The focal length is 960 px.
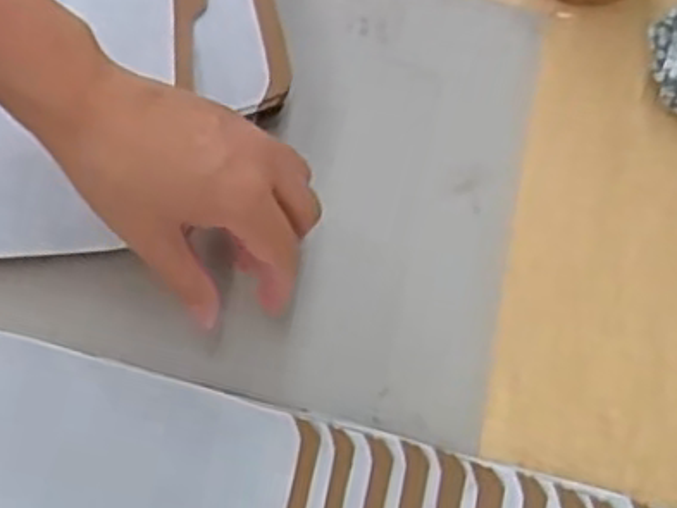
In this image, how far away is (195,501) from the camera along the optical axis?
42.0 cm

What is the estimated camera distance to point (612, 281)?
486mm

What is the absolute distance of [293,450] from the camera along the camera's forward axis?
428 millimetres

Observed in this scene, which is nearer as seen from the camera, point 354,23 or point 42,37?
point 42,37

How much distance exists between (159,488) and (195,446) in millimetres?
24

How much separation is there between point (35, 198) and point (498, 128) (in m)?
0.23

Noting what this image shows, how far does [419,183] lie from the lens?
1.619 ft

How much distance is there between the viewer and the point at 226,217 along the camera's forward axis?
0.39m

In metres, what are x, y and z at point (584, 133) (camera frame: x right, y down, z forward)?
(0.122, -0.060, 0.506)

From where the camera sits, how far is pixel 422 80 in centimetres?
50.7

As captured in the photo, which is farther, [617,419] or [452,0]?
[452,0]

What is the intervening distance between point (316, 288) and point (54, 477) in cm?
15.5

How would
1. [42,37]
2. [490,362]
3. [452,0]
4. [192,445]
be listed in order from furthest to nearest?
[452,0] > [490,362] > [192,445] > [42,37]

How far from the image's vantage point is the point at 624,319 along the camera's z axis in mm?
480

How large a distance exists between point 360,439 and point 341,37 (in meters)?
0.21

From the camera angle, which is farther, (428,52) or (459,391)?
(428,52)

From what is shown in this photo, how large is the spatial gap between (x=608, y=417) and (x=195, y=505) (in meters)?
0.20

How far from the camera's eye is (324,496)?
429 millimetres

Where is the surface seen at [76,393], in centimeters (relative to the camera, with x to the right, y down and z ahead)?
(-12.1, 6.5, 43.4)

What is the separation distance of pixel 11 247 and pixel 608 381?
0.29 metres

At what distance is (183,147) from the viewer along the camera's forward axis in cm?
36.9

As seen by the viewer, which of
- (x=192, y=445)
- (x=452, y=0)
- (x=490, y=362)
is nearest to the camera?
(x=192, y=445)

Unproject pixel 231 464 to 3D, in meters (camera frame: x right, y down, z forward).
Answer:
(-0.048, 0.094, 0.426)
